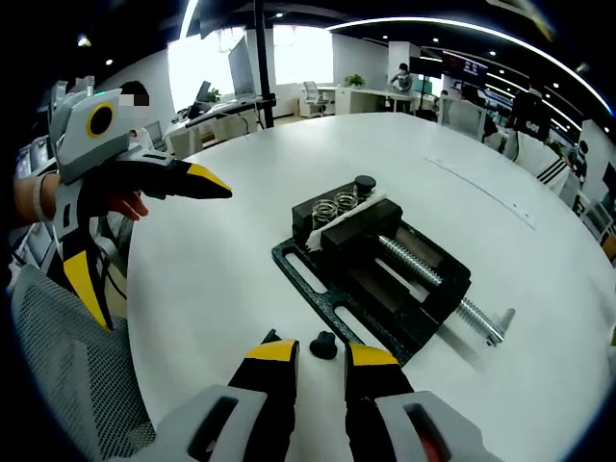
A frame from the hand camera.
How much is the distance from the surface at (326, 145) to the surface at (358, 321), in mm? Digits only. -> 391
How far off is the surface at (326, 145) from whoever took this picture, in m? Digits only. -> 0.417
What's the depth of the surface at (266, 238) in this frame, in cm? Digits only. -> 21.5
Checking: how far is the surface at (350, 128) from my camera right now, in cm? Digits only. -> 53.7
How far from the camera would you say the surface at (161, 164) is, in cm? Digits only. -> 13.2
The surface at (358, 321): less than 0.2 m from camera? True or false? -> True
